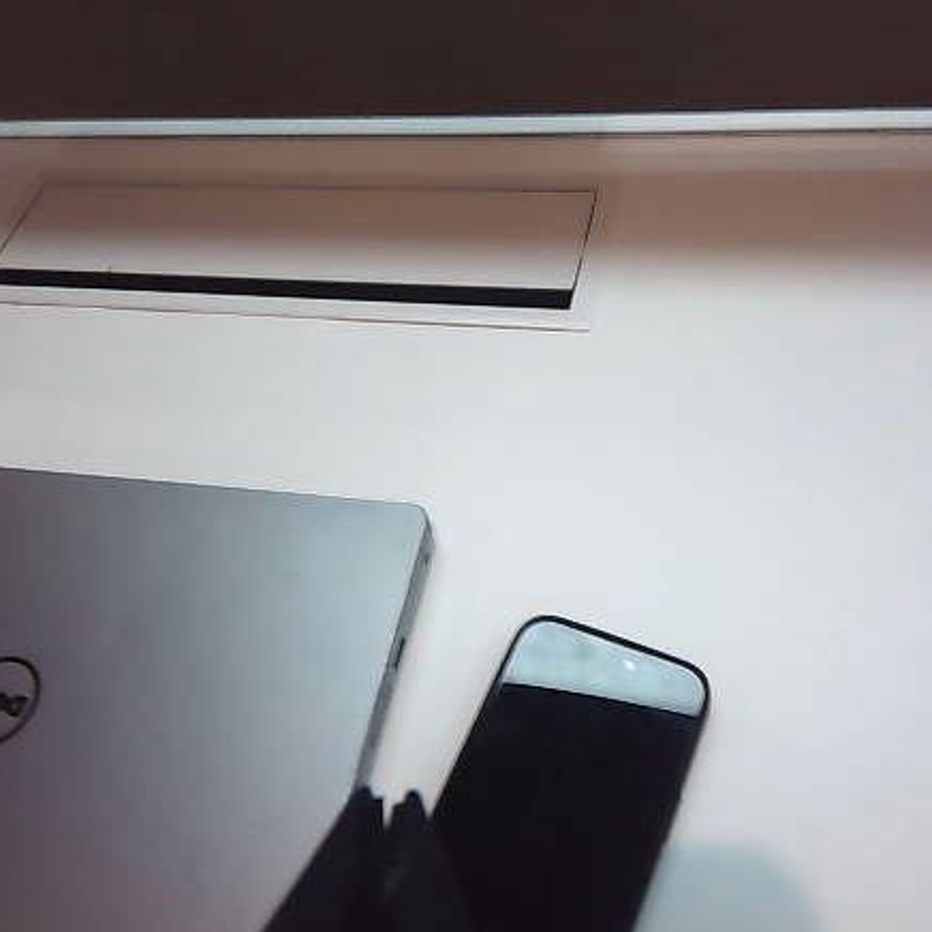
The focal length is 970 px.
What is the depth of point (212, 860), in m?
0.35
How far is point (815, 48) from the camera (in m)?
0.50
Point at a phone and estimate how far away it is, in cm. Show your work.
Position in the image: (567, 800)
Endpoints: (453, 765), (665, 844)
Size in the image = sqrt((665 - 453)^2 + (844 - 765)^2) = 226 px
True size ≈ 8.1 cm
Distance = focal length * true size / size in the image = 970 * 8.1 / 226 = 34.8 cm
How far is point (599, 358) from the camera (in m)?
0.48
